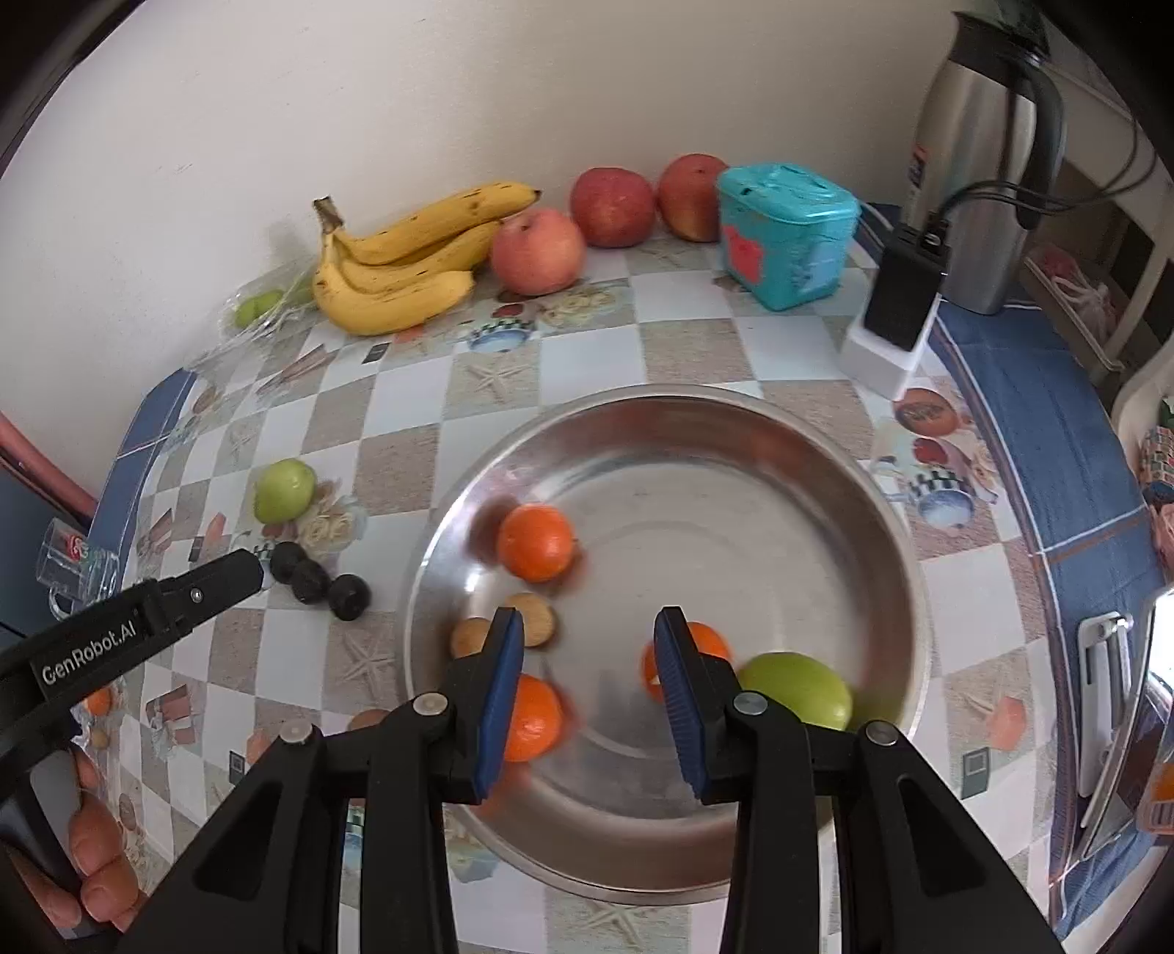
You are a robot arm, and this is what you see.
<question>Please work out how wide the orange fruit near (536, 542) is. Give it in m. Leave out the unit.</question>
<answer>0.037</answer>
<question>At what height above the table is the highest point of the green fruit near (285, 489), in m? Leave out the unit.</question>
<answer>0.033</answer>
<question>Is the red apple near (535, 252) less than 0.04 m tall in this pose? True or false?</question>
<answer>False.</answer>
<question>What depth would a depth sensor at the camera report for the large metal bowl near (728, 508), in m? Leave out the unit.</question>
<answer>0.220</answer>
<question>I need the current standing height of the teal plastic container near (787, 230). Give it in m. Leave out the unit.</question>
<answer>0.088</answer>
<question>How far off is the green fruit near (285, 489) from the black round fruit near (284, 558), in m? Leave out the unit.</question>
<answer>0.048</answer>
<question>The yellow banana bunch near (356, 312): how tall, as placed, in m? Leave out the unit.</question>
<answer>0.051</answer>
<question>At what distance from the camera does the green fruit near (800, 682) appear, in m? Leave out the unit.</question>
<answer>0.148</answer>
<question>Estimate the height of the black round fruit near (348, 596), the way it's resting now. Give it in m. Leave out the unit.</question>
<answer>0.018</answer>
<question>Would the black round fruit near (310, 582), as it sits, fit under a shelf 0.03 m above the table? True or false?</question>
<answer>True.</answer>
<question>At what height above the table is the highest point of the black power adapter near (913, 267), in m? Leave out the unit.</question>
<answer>0.099</answer>
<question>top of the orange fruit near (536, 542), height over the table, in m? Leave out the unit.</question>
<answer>0.030</answer>
